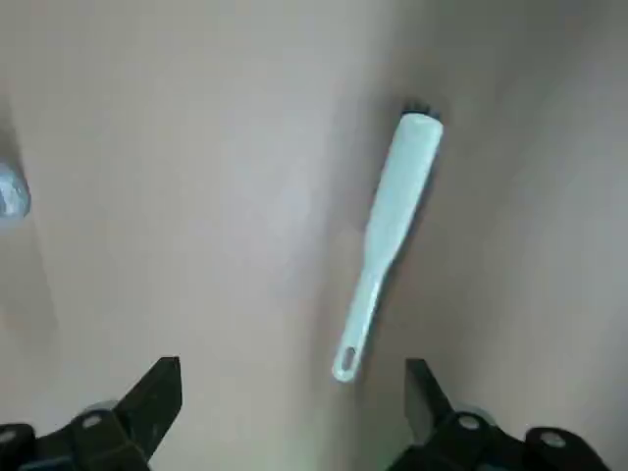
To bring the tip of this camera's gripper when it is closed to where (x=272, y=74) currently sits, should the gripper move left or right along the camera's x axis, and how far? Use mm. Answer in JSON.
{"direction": "left", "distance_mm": 36}

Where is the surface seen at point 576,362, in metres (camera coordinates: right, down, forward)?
(0.306, 0.143, 0.443)

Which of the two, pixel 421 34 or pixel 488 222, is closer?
pixel 421 34

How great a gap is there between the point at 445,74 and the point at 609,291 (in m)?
0.291

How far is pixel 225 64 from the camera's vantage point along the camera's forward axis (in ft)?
1.274

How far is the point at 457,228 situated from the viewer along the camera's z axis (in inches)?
16.09

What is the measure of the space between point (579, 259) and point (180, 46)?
1.550 feet

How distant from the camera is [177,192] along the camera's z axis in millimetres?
453

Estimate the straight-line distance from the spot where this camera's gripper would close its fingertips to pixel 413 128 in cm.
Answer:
24.6

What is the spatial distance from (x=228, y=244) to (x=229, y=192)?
66 millimetres

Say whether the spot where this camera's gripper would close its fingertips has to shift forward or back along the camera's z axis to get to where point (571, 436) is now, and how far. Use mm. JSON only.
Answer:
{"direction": "back", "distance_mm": 65}

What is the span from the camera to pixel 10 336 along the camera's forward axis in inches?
23.50

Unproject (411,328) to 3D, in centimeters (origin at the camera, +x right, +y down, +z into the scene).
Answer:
(11.7, 10.6, 46.3)

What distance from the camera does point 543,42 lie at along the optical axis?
0.334 m

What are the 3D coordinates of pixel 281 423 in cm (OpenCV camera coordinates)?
(-5.1, 27.1, 56.3)

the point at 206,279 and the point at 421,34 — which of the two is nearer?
the point at 421,34

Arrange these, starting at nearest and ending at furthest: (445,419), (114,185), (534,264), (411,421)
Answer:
(445,419) < (411,421) < (534,264) < (114,185)

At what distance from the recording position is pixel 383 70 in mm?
365

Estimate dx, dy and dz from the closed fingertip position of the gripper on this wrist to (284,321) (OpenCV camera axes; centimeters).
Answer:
(-3.3, 5.4, 33.8)

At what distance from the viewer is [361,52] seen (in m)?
0.362

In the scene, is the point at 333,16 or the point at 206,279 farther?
the point at 206,279

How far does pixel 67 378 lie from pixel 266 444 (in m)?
0.339

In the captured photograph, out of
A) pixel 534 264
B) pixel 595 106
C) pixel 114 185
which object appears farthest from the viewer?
pixel 114 185

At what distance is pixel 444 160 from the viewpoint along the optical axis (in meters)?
0.385

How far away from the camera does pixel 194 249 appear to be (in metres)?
0.478

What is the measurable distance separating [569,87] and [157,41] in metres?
0.404

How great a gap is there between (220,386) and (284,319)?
0.163 metres
